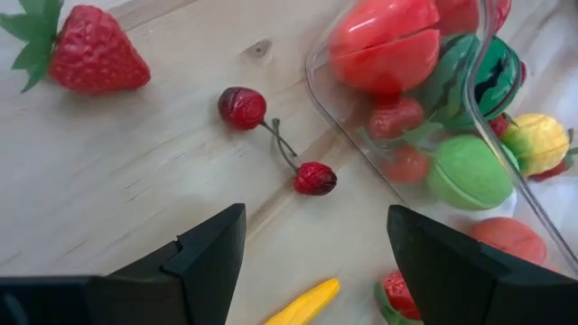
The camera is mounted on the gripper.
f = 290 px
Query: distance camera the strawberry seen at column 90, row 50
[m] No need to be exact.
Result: 0.10 m
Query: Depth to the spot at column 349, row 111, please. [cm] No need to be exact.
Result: 19 cm
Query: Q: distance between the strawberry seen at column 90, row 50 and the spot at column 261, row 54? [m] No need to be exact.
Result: 0.08 m
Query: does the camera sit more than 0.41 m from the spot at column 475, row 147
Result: nope
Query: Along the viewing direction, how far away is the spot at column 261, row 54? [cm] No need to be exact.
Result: 16 cm
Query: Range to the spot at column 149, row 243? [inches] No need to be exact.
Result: 5 in
